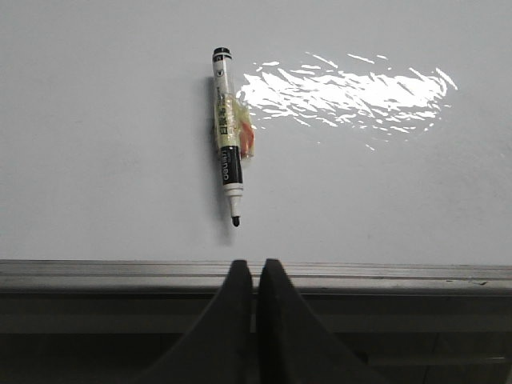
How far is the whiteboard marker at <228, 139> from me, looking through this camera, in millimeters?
281 mm, roughly.
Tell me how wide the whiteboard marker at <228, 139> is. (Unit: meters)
About 0.016 m across.
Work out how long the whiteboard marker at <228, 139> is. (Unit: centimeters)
Around 13.4 cm long.
